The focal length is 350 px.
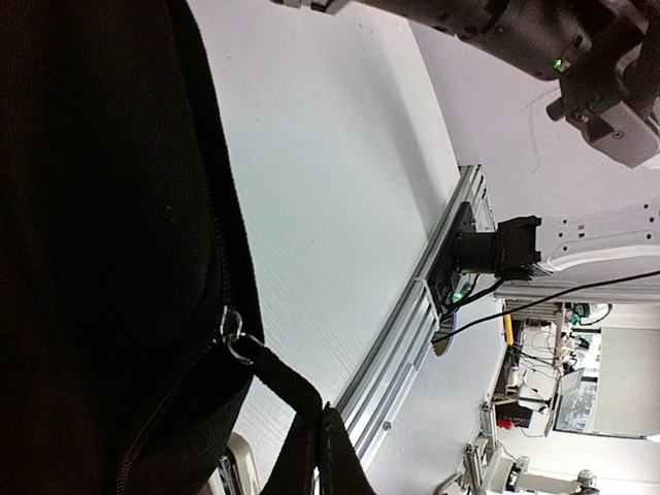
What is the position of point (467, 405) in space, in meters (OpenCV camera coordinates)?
(0.302, 0.340, 0.629)

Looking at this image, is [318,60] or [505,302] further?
[505,302]

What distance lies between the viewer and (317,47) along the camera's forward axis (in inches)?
11.94

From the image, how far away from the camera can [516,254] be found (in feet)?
1.379

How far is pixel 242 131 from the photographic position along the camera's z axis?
0.797 feet

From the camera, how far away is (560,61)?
11.8 centimetres

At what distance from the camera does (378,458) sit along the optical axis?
1.207ft

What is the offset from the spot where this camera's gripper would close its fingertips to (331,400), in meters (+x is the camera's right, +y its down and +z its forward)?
(0.009, 0.103, 0.224)

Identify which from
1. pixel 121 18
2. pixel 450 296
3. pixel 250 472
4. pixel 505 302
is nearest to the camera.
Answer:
pixel 121 18

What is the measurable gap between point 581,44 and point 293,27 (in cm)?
24.7

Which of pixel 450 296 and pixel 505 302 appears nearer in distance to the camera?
pixel 450 296

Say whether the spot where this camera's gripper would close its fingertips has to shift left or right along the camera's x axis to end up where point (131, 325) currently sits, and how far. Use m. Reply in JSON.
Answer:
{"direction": "left", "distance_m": 0.082}

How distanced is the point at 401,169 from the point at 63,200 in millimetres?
373

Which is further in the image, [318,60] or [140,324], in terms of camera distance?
[318,60]

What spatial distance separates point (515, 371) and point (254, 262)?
349.4 centimetres

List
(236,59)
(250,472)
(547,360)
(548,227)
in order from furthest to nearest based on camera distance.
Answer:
(547,360)
(548,227)
(236,59)
(250,472)

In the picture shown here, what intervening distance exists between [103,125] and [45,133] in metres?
0.025

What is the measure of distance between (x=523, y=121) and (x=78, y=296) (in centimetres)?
61.2

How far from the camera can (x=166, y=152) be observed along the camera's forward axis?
0.430 ft

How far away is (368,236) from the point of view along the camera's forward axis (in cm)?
36.2

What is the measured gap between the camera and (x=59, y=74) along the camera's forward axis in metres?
0.103

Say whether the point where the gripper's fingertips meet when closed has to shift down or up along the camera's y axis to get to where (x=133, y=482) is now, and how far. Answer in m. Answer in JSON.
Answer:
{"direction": "down", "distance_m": 0.063}

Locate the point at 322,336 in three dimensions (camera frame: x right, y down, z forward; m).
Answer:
(0.001, 0.085, 0.306)

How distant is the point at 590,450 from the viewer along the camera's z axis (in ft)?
9.837

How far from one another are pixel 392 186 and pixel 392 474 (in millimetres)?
381

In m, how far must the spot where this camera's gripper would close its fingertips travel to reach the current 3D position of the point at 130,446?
0.097

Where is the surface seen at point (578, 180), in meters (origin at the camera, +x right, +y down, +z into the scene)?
(0.450, -0.105, 0.497)
